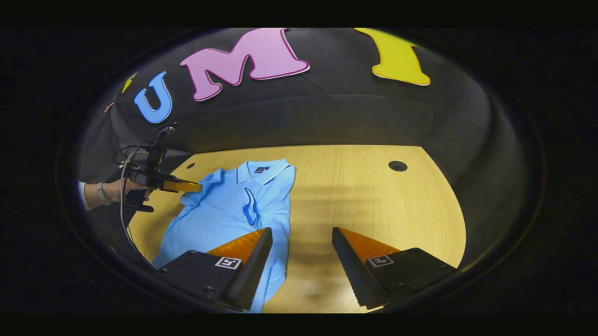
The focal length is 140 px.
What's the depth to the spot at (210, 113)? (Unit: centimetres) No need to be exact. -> 39 cm
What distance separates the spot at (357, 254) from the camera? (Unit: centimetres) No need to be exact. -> 8 cm
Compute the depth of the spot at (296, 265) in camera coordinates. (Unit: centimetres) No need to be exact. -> 21 cm
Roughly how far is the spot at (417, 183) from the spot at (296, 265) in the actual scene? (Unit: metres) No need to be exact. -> 0.38 m
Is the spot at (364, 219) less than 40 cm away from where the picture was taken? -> yep
